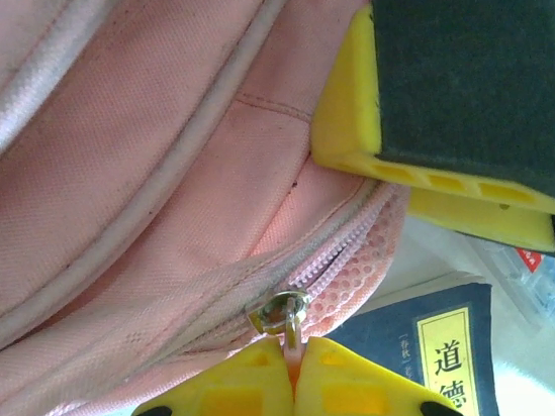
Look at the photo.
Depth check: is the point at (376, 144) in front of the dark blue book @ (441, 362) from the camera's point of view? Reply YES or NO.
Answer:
YES
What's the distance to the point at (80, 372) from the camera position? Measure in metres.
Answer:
0.10 metres
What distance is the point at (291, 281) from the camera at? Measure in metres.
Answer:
0.11 metres
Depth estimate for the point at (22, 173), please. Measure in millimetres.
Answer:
107 millimetres
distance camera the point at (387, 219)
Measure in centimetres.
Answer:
12 centimetres
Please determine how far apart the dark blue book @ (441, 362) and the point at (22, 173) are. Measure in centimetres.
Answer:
20 centimetres
